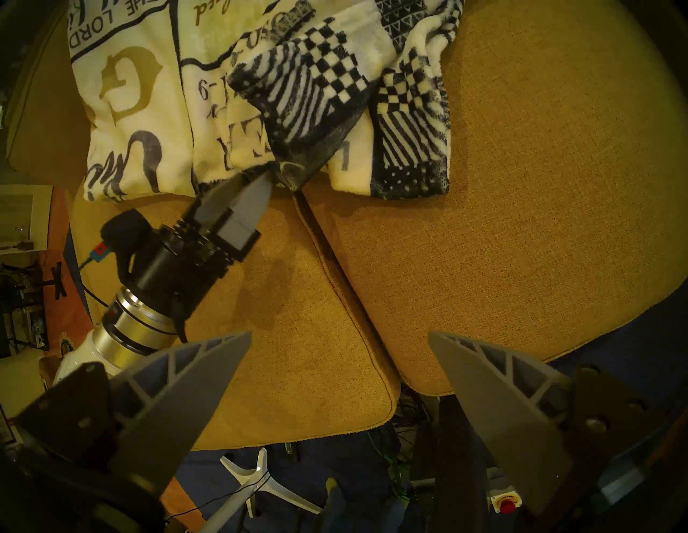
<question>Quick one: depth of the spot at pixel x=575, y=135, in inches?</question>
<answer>The depth is 7.6 inches.</answer>
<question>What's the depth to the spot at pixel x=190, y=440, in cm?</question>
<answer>7.0 centimeters.</answer>
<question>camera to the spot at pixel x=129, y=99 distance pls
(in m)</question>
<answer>I'd estimate 0.325 meters.</answer>
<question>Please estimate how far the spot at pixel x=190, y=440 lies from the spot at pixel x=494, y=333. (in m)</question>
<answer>About 0.280 meters, straight-line.</answer>
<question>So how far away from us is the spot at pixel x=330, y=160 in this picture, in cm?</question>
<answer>Close to 23.7 centimeters.</answer>
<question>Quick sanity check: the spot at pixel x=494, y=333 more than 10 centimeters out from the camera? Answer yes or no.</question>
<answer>yes</answer>
